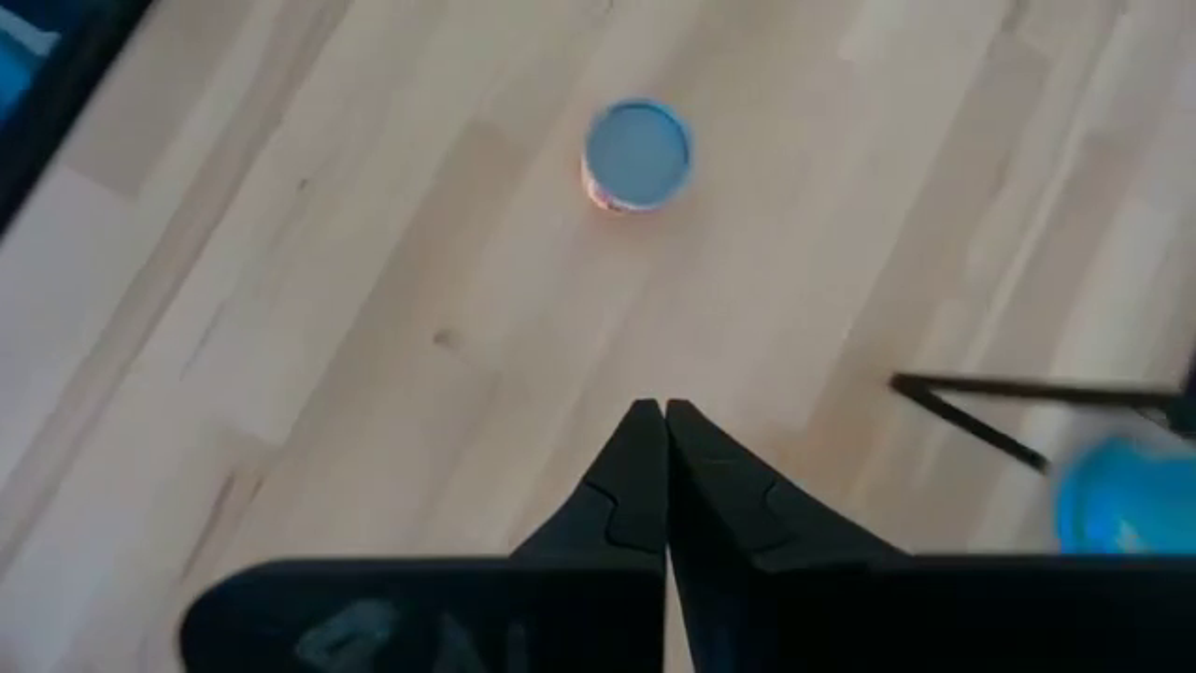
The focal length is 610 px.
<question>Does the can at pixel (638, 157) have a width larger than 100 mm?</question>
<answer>nope</answer>
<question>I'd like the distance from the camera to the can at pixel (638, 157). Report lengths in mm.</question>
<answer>363 mm</answer>
